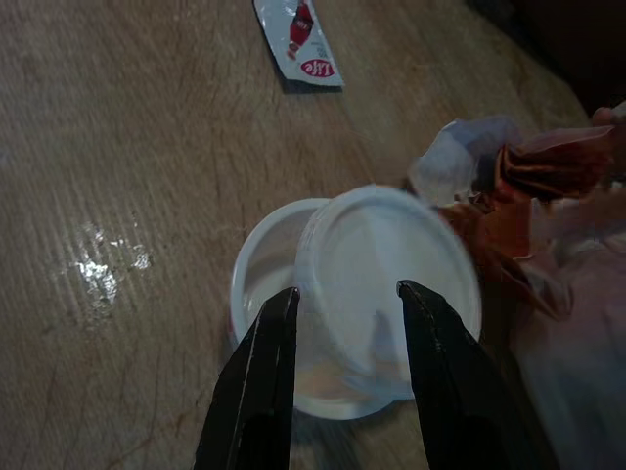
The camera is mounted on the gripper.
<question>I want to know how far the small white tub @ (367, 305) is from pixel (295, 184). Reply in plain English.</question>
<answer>Straight-line distance, the small white tub @ (367, 305) to pixel (295, 184): 9.9 cm.</answer>
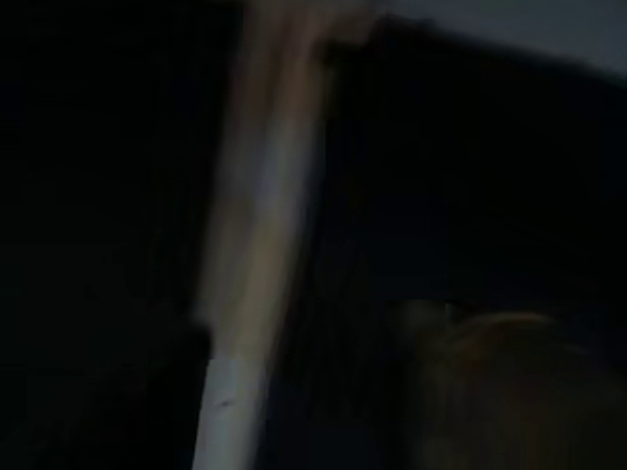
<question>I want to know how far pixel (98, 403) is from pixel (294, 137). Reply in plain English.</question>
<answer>Straight-line distance, pixel (98, 403) to pixel (294, 137): 51.3 cm.</answer>
